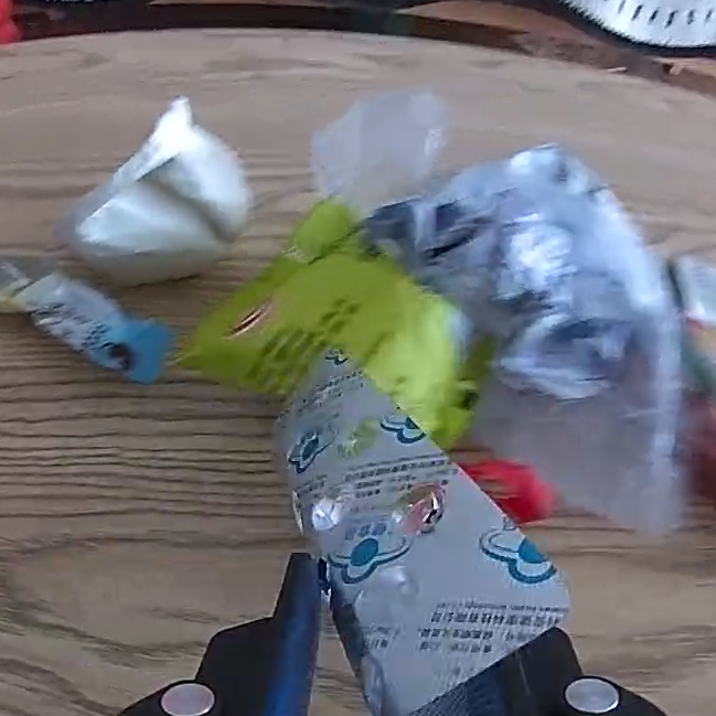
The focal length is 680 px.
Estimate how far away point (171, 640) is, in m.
0.174
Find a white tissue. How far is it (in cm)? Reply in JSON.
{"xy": [172, 207], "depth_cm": 21.1}
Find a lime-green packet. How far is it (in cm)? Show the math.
Location: (326, 292)
Opposite edges: (249, 282), (487, 354)
Apparent span = √((487 − 249)² + (354 − 282)²) = 249 px
True span ≈ 7.6 cm
Distance = focal length × true span ÷ apparent span = 680 × 7.6 ÷ 249 = 20.8 cm
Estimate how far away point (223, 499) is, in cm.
20.2
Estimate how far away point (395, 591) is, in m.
0.106
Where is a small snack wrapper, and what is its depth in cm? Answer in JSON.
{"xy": [436, 581], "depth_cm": 10.4}
